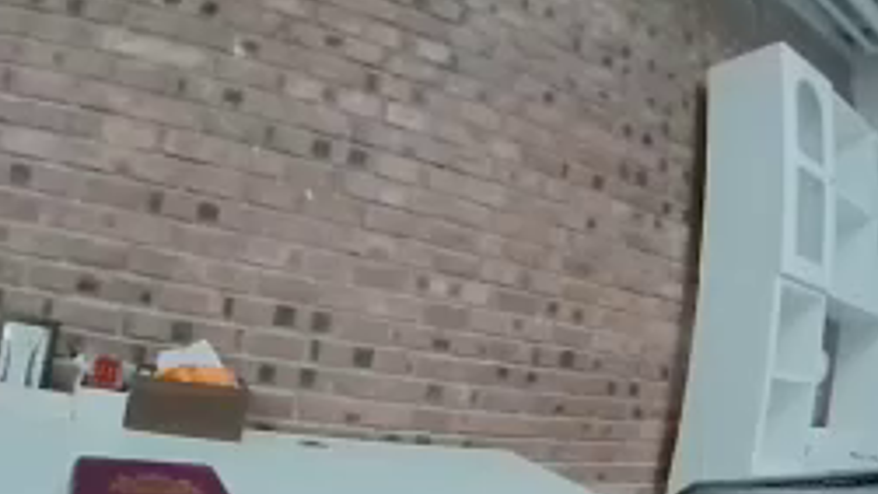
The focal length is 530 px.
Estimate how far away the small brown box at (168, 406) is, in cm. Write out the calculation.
Real size ~ 19.4 cm
Endpoints: (127, 401), (241, 415)
Apparent size = sqrt((241 - 127)**2 + (415 - 401)**2) = 115 px
Distance from the camera = focal length * real size / apparent size = 530 * 19.4 / 115 = 89.4 cm
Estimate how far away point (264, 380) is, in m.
1.017
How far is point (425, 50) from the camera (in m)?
1.167
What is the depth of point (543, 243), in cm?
126.3
